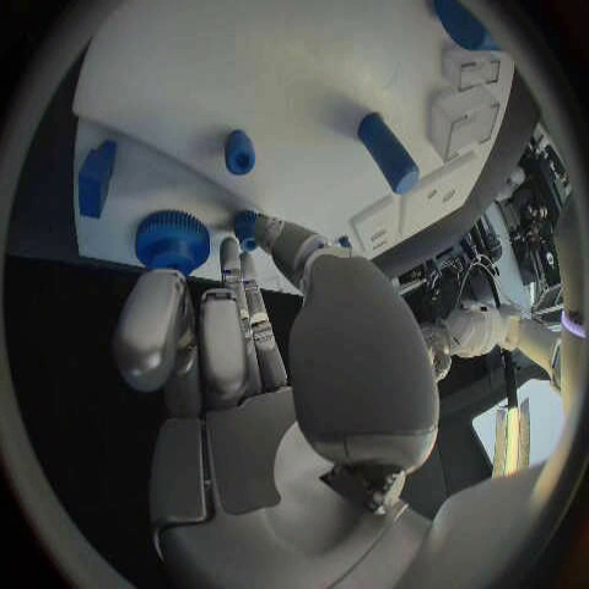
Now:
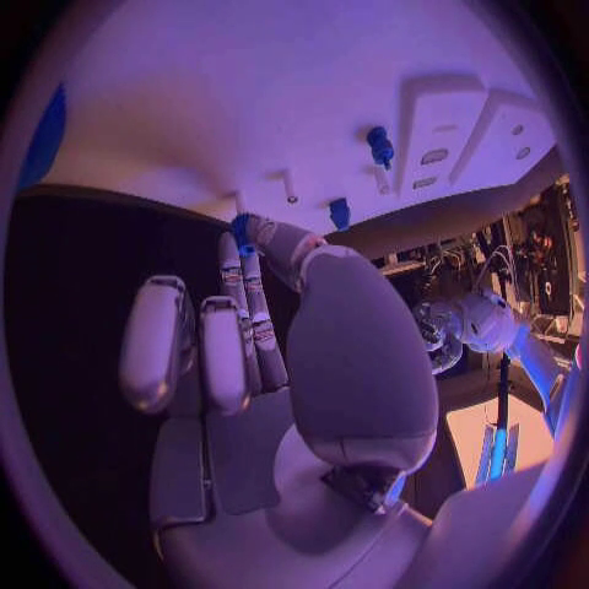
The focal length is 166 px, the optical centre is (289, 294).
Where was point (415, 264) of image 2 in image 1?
[417, 283]
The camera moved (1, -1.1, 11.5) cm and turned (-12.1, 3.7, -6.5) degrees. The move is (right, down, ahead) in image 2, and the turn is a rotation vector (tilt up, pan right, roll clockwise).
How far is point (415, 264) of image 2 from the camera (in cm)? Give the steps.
Match in image 1: (417, 283)
Lens distortion: too large to triangulate
Depth by eye ≈ 126.4 cm
